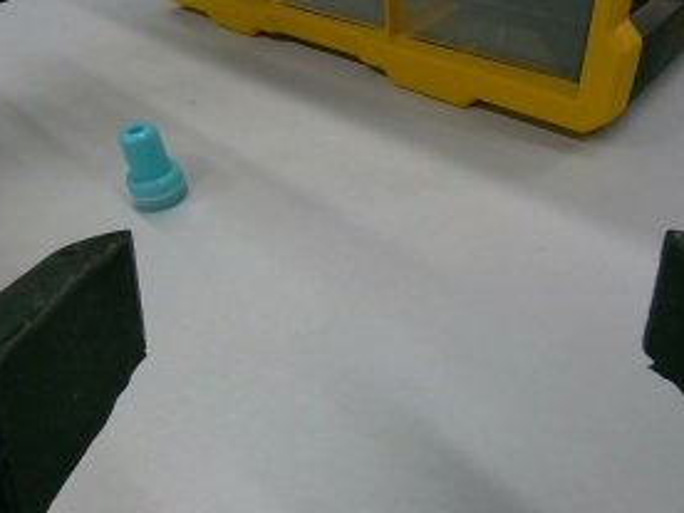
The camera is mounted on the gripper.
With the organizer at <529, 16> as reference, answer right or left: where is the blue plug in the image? Left
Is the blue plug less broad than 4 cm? Yes
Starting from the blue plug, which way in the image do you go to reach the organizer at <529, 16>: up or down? Up
